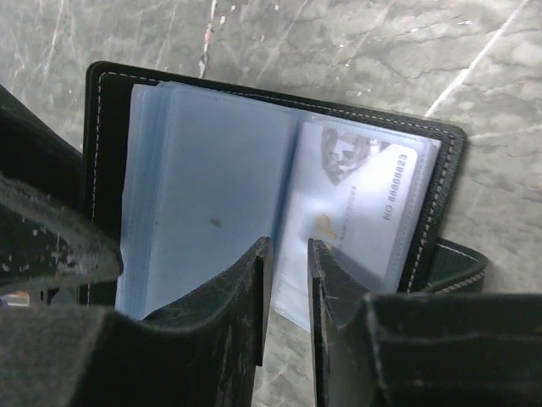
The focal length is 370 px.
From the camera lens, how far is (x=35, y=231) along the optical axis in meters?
0.11

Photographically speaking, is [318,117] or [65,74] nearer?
[318,117]

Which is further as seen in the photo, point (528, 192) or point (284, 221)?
point (284, 221)

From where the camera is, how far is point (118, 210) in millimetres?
135

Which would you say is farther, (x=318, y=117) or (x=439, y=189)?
(x=318, y=117)

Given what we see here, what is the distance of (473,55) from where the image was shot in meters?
0.12

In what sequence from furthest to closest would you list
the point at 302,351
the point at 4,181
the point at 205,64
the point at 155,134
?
the point at 205,64 → the point at 302,351 → the point at 155,134 → the point at 4,181

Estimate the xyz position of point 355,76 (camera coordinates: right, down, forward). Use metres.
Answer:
(0.035, -0.053, 0.149)

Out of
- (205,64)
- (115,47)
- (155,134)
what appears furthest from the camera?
(115,47)

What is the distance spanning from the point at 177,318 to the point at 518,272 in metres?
0.11

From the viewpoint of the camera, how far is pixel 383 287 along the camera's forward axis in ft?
0.46

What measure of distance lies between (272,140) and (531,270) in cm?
10.5

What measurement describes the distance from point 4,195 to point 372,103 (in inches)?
4.97

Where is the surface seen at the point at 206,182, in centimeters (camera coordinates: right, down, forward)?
(-2.4, -0.8, 14.2)

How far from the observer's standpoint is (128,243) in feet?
0.45

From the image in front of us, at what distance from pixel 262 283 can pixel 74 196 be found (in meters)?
0.08

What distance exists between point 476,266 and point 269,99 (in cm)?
11.1

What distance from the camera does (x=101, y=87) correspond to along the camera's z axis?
125mm

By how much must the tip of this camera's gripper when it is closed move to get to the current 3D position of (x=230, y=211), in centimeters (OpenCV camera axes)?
(-2.4, -1.5, 0.1)

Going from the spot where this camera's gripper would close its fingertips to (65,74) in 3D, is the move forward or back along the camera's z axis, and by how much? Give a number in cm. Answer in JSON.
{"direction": "forward", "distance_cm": 15.9}

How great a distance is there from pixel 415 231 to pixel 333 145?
0.05 m

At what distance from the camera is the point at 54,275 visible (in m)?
0.12

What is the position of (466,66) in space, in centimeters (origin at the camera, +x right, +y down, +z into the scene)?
(6.8, -4.8, 12.2)

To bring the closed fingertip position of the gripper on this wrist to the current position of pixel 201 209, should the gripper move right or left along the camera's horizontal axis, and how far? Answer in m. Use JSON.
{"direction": "left", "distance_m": 0.034}

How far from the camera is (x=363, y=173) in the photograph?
0.14 metres

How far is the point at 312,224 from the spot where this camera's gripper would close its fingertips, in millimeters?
15

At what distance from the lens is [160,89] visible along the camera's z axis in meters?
0.13
